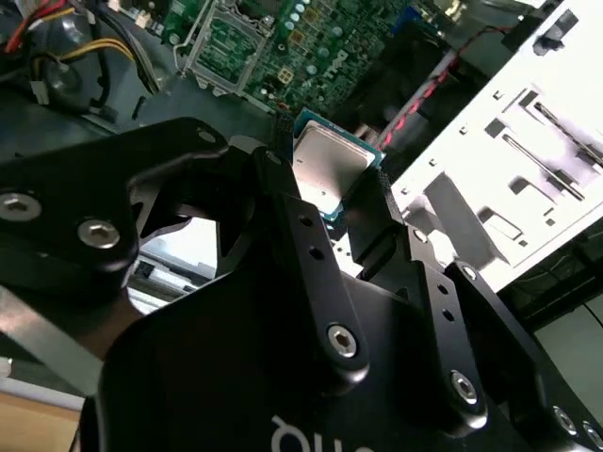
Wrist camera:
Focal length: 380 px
pixel <384, 264> depth from viewpoint (mm) = 128
pixel <325, 179> depth from viewpoint (mm) = 155
pixel <209, 50> depth from viewpoint (mm) = 311
pixel <281, 88> depth from viewpoint (mm) = 332
pixel <239, 22> depth from viewpoint (mm) = 293
pixel <320, 304> depth from viewpoint (mm) = 71
